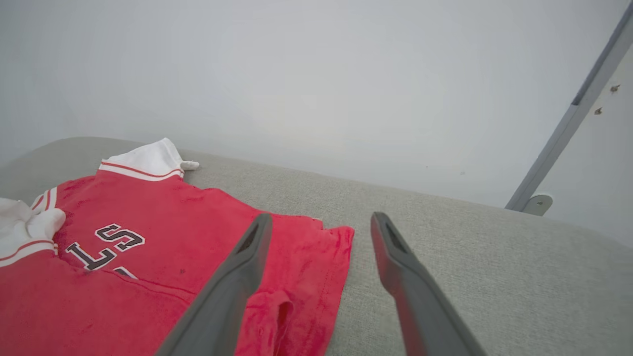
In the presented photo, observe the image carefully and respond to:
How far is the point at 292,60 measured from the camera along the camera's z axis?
42.4 centimetres

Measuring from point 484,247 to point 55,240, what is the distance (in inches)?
19.97

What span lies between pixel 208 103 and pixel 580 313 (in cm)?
64.3

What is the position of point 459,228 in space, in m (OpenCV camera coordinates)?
(0.182, 0.064, 0.309)

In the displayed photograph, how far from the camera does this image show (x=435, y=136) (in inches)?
17.58

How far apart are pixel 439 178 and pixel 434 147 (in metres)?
0.076

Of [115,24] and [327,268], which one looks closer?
[327,268]

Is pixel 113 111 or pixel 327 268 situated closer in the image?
pixel 327 268

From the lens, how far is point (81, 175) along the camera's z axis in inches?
15.70

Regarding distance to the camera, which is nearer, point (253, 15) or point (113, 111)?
point (253, 15)

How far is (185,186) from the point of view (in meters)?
0.347

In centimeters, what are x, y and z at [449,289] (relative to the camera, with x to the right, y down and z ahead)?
(13.1, 11.0, 23.9)

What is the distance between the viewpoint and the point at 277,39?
0.408 m

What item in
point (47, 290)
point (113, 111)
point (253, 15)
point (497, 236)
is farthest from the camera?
point (113, 111)

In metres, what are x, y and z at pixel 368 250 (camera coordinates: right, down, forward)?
(0.058, 0.081, 0.273)

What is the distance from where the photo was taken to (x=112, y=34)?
0.471 metres

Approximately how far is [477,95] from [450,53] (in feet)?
0.274

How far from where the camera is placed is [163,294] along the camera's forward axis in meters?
0.222

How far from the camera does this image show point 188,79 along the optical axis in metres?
0.496

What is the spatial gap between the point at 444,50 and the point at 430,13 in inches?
2.19

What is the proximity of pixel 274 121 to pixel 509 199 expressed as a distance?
1.648ft

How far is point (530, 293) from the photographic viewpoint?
0.239 m

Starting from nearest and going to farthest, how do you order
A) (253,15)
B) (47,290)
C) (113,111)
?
(47,290)
(253,15)
(113,111)
